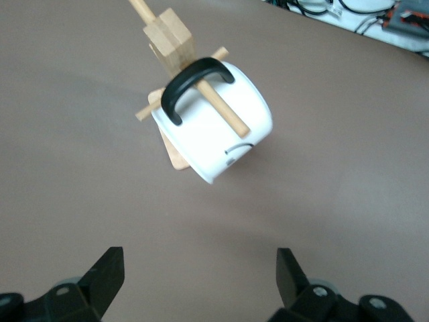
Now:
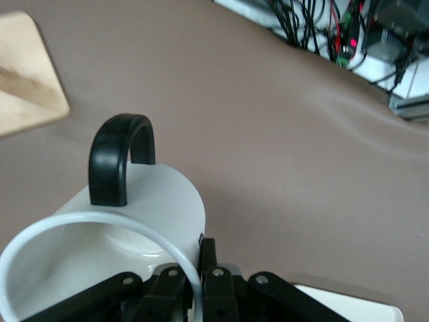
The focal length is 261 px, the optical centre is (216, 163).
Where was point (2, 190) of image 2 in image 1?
[201, 204]
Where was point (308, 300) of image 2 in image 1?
on the gripper
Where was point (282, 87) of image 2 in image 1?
out of view
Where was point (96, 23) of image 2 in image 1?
[268, 68]
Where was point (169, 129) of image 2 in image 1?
[329, 152]
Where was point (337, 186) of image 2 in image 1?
out of view
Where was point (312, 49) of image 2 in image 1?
out of view
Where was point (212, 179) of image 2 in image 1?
[367, 196]
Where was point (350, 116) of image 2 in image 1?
out of view
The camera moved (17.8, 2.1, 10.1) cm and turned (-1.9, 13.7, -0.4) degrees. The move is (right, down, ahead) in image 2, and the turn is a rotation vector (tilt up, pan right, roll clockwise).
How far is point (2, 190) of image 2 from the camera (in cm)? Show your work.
In image 1: (201, 204)
Lens distortion: small
Without the rotation = (201, 204) rotated by (1.9, -13.7, 0.4) degrees = (136, 196)
Parallax in x = 136 − 2 = 134 px
Pixels from centre = 136 − 216 = -80 px
Depth = (focal length × move right − pixels from centre × move ahead) / parallax = (261 × 17.8 − (-80) × 10.1) / 134 = (4645.8 − (-808)) / 134 = 5453.8 / 134 = 40.7 cm
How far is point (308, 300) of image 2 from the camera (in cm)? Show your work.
In image 1: it moves with the camera, so can't triangulate
Depth by eye ≈ 9.8 cm
